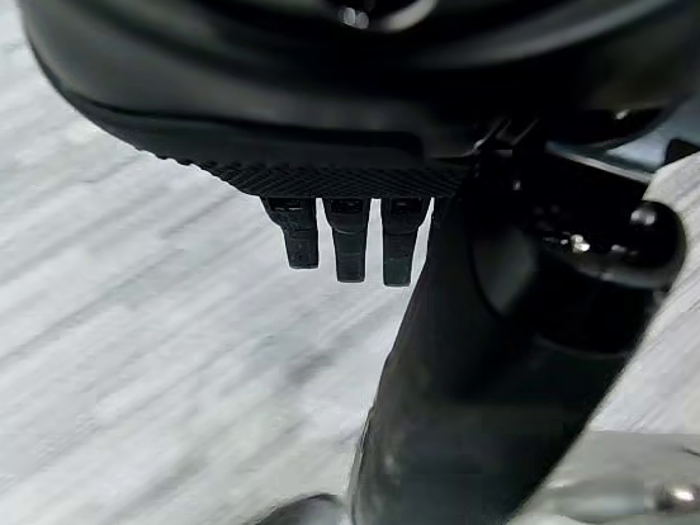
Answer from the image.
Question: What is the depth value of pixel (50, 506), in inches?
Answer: The camera is 21.0 inches from pixel (50, 506).

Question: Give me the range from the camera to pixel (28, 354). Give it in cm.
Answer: About 57.7 centimeters.

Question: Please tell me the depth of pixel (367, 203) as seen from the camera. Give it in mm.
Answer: Estimated at 142 millimeters.

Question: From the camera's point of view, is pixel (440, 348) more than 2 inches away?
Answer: yes

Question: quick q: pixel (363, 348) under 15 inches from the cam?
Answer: no

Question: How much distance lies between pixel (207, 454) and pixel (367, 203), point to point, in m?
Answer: Best guess: 0.542 meters.

